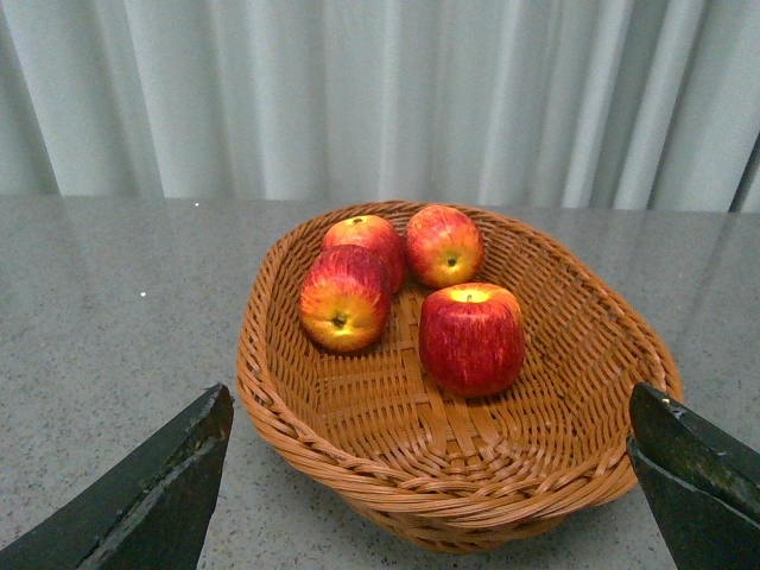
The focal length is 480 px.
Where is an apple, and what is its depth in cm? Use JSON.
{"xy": [470, 321], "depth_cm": 26.9}
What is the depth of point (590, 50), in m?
0.583
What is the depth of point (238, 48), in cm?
59.8
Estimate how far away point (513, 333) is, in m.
0.274
